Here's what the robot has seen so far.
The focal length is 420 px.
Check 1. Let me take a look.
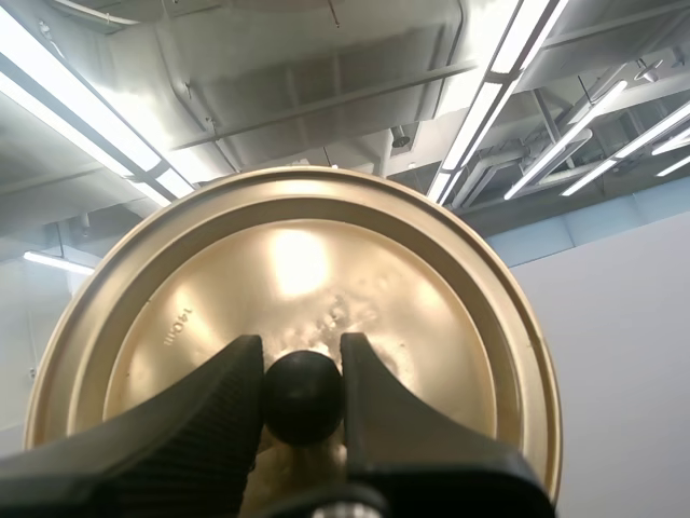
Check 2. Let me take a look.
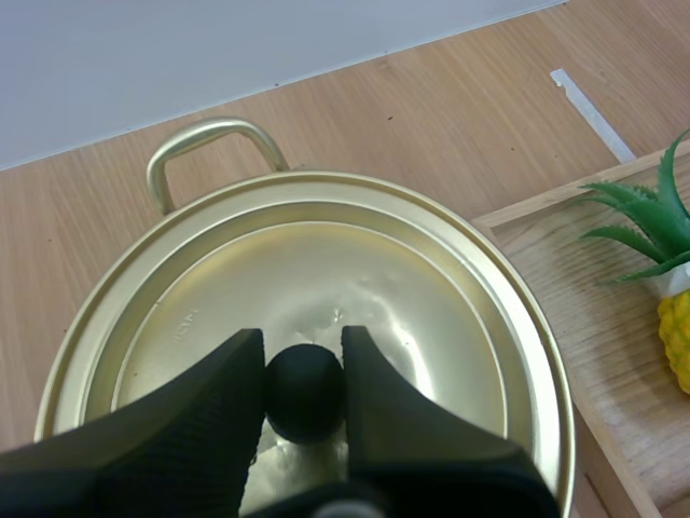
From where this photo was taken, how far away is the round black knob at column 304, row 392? 0.12 m.
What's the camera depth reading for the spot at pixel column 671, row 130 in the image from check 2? 0.28 m.
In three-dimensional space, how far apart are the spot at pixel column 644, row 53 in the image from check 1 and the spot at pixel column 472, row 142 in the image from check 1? 1.16 m.
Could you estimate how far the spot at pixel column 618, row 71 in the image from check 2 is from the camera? 0.30 m.
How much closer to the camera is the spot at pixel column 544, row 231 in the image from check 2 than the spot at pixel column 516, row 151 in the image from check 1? 4.04 m.
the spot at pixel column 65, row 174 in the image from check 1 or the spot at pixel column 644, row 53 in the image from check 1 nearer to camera The spot at pixel column 65, row 174 in the image from check 1.
